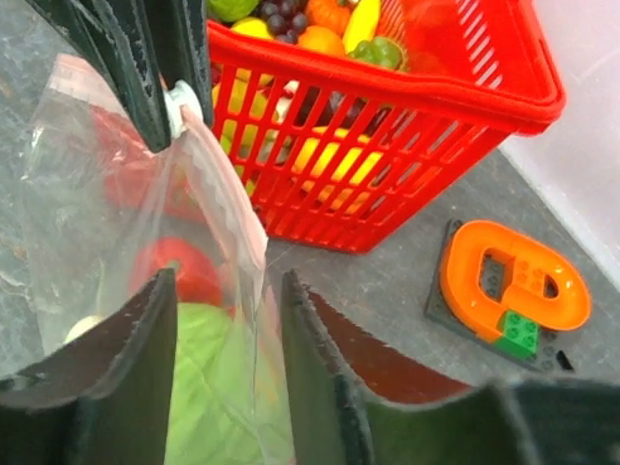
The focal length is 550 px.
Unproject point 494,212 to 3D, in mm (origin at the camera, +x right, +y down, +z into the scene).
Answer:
(204, -23, 645)

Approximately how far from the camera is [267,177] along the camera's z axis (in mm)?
432

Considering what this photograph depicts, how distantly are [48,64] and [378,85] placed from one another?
41.5 centimetres

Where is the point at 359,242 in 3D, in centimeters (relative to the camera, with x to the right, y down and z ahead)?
(4.4, 0.9, 51.8)

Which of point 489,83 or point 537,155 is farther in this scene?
point 537,155

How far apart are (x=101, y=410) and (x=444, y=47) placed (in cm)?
49.1

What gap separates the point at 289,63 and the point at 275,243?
24.7 centimetres

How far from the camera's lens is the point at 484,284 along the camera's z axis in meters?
0.560

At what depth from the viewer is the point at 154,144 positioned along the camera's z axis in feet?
0.532

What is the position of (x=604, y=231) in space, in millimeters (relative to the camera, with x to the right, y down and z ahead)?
(328, -2, 662)

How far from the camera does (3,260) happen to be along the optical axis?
423 mm

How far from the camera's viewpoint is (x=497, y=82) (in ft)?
1.356

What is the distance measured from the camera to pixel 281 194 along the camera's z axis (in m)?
0.460

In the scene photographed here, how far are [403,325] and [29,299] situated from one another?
329 millimetres

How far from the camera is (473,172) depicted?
672 millimetres

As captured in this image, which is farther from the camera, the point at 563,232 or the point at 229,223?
the point at 563,232

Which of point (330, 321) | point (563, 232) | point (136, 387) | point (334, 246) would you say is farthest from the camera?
point (563, 232)

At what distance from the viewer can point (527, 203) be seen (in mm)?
672

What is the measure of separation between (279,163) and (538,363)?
0.308 m

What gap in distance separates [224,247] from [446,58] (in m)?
0.384

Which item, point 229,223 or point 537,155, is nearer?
point 229,223

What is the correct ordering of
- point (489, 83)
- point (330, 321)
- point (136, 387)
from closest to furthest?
1. point (136, 387)
2. point (330, 321)
3. point (489, 83)

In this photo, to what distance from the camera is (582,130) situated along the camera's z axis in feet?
2.145
